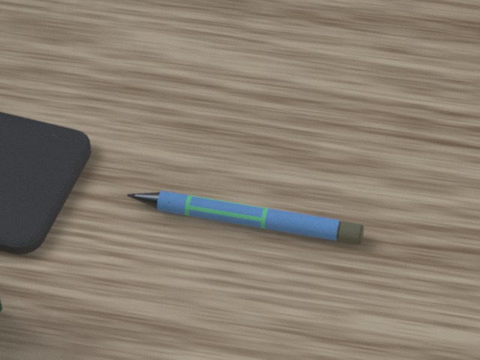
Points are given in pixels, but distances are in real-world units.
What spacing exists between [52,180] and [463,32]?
0.22 meters

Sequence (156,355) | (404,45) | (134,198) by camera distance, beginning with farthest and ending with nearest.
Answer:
(404,45) → (134,198) → (156,355)

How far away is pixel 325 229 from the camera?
0.74 meters

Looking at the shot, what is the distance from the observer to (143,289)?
0.73 metres

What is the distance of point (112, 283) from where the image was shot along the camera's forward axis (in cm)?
73.0

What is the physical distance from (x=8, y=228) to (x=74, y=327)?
0.06m

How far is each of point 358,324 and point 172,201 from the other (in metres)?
0.10

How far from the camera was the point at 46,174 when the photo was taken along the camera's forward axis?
30.06 inches

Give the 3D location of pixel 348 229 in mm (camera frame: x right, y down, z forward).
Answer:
(48, 22, 735)

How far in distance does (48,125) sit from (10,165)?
0.096ft

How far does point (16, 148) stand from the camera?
2.542ft

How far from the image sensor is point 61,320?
0.72m

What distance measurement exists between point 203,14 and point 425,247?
184 mm

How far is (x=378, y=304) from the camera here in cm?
71.8

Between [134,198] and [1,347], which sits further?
[134,198]

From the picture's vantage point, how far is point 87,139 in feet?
2.55

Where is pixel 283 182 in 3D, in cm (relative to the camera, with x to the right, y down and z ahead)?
(2.0, 0.1, 76.7)

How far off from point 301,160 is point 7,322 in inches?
6.18

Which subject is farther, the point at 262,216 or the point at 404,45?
the point at 404,45

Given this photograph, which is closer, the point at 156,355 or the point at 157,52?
the point at 156,355

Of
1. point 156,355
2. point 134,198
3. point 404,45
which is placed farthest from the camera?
point 404,45

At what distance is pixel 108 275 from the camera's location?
734 millimetres

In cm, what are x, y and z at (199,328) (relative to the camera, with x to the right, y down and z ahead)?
(-1.7, 6.3, 71.3)
